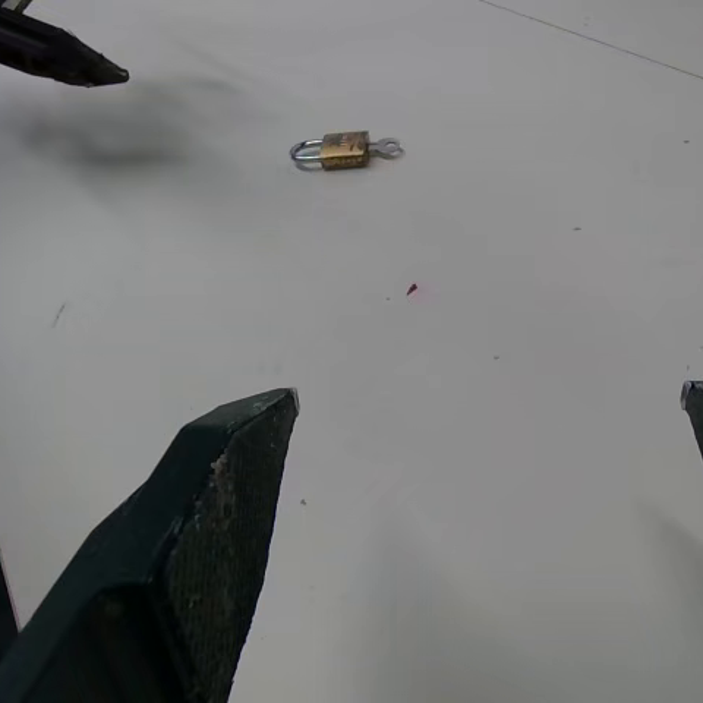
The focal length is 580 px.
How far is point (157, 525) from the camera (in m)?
0.06
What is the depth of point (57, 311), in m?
0.25
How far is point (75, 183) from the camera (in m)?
0.31
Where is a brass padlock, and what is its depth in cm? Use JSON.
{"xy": [341, 150], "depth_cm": 28.8}
